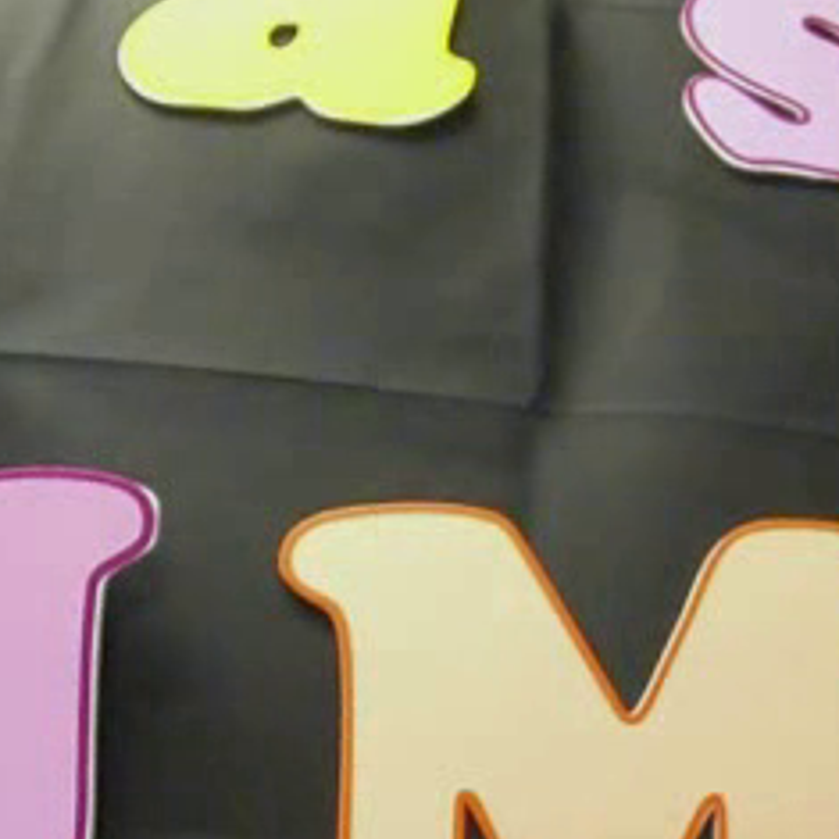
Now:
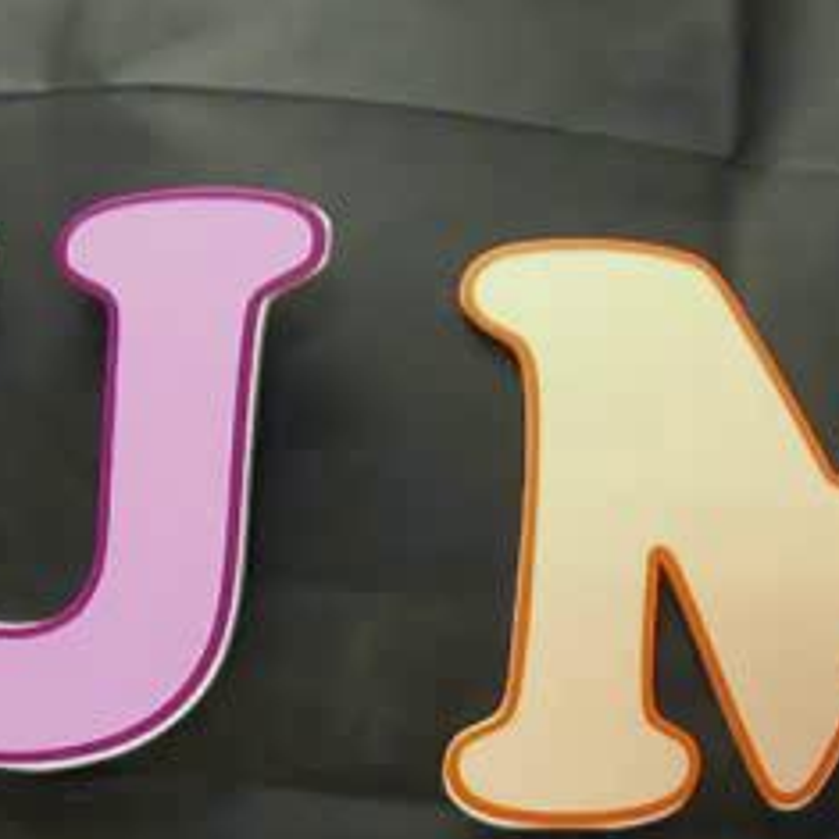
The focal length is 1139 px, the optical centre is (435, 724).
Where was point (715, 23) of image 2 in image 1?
[523, 261]
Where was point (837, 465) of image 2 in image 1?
[627, 704]
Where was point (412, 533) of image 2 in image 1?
[242, 783]
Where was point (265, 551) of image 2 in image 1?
[113, 804]
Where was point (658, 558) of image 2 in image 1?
[464, 800]
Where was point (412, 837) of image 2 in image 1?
out of view
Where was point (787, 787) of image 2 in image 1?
out of view
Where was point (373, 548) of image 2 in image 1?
[208, 796]
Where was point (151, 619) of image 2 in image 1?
out of view
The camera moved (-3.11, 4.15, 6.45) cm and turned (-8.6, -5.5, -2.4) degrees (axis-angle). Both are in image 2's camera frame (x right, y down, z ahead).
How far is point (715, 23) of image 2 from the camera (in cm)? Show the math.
Same point in image 1: (523, 261)
Lens distortion: too large to triangulate
Depth by eye ≈ 49.9 cm
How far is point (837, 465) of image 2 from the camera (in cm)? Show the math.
Same point in image 1: (627, 704)
Lens distortion: too large to triangulate
Depth by eye ≈ 49.4 cm
